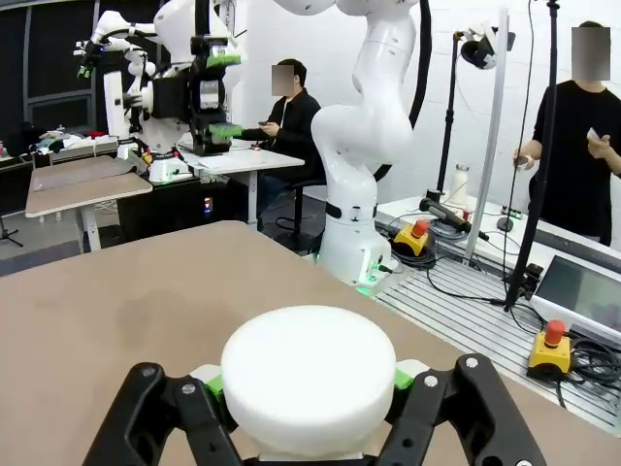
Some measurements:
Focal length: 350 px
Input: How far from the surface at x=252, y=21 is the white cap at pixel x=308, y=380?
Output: 4.64 meters.
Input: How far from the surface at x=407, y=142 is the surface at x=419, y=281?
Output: 0.37 meters.
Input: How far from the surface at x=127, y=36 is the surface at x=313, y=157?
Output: 1.43 meters.
